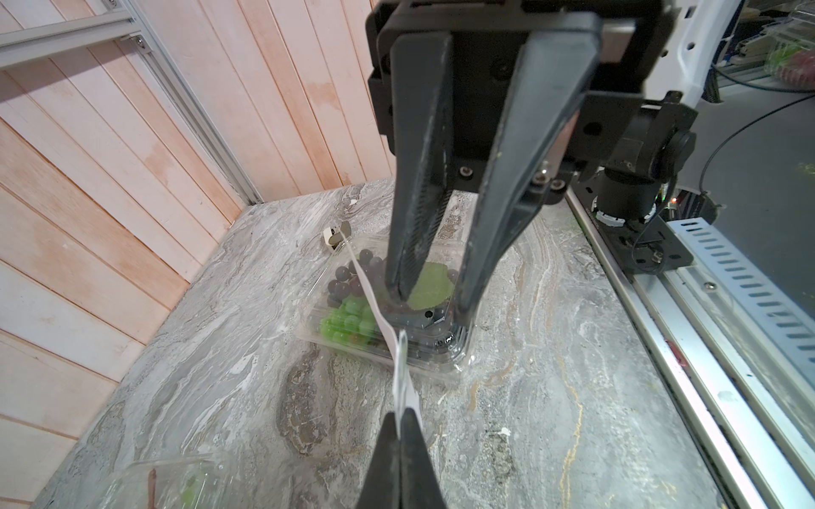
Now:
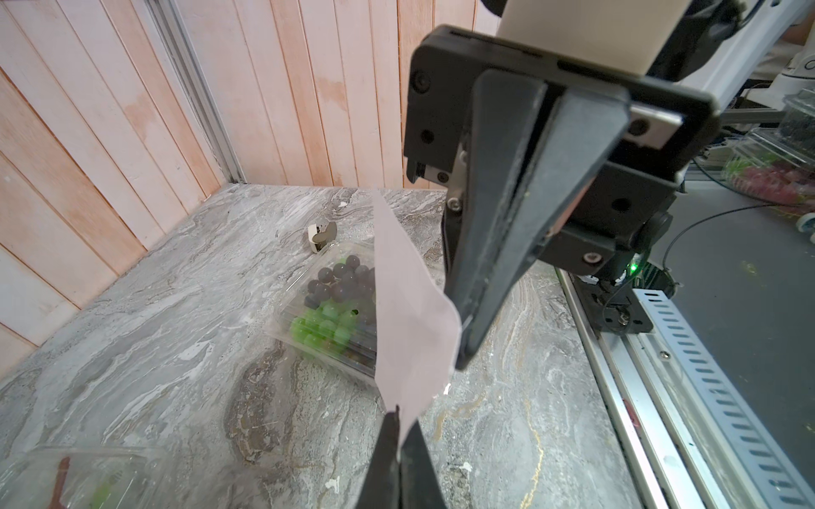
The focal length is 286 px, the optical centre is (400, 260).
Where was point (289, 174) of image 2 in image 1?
[300, 185]
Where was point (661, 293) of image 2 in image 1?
[701, 220]
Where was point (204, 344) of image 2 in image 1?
[249, 357]
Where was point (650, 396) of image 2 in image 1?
[696, 332]
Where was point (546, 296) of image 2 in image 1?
[570, 249]
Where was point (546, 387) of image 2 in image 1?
[579, 342]
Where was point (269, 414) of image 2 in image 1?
[314, 409]
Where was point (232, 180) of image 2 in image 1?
[250, 202]
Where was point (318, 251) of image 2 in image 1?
[335, 252]
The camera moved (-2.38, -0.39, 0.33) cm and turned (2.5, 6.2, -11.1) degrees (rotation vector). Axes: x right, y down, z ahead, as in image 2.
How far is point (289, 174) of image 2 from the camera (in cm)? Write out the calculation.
In image 1: (300, 185)
Lens distortion: small
Without the rotation = (300, 185) rotated by (-2.5, -6.2, 11.1) degrees = (281, 174)
Parallax in x = 281 - 289 = -8 px, too small to triangulate
Estimated depth ≈ 73.3 cm
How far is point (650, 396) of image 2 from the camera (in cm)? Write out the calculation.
In image 1: (696, 332)
Lens distortion: small
Without the rotation = (696, 332) rotated by (-2.5, -6.2, 11.1) degrees = (624, 387)
Parallax in x = 624 - 650 = -26 px
Pixels from centre = 624 - 400 = 224 px
Depth = (focal length * move right - pixels from centre * move ahead) / parallax = (286 * (-2.38) - 224 * 0.33) / (-26) = (-680.68 - 73.92) / (-26) = -754.6 / (-26) = 29.0 cm
